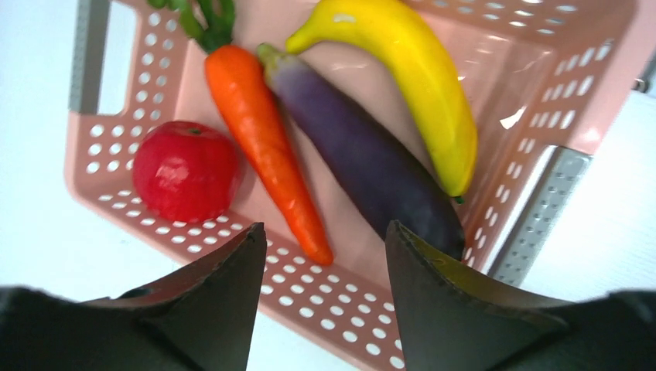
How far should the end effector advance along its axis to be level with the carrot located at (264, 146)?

8.3 centimeters

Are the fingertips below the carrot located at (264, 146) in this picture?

yes

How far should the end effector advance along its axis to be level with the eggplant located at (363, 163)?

6.1 centimeters

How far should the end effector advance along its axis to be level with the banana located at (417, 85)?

8.6 centimeters

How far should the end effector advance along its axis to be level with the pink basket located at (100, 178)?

9.3 centimeters

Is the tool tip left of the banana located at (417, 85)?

yes

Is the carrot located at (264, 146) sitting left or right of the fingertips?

left

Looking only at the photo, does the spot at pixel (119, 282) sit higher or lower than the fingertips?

lower

